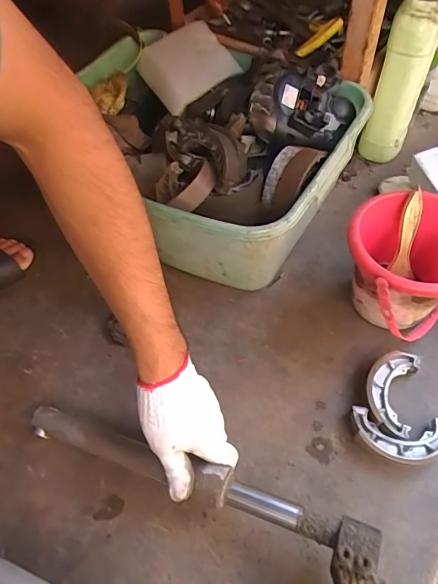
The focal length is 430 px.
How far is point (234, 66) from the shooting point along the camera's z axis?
2.184ft

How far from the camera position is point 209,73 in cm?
66.6

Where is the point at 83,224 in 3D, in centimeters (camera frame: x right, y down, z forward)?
(-10.9, -5.4, 34.7)

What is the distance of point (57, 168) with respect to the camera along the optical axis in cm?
32.4

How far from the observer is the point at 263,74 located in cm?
61.6

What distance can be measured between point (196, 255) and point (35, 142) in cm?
28.6

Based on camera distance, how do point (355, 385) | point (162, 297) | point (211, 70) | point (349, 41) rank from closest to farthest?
1. point (162, 297)
2. point (355, 385)
3. point (349, 41)
4. point (211, 70)

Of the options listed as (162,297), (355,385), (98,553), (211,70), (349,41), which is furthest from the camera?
(211,70)

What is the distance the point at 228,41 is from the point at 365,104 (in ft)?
0.91

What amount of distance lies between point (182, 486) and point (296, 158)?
1.309ft

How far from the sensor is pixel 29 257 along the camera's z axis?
654 millimetres

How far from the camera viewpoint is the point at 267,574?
17.06 inches

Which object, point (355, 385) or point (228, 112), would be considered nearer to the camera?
point (355, 385)

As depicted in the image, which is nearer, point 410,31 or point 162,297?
point 162,297

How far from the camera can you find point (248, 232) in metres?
0.47

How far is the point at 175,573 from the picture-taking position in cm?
43.7

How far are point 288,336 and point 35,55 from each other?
0.42 m

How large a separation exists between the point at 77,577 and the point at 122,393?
19.4 centimetres

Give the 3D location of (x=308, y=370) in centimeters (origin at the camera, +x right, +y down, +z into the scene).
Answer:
(11.4, 10.0, 55.4)

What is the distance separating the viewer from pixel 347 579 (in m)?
0.37

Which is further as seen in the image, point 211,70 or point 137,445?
point 211,70

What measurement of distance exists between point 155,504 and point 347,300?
1.187 feet

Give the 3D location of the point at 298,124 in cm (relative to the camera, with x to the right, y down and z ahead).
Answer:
(10.6, -22.4, 57.7)
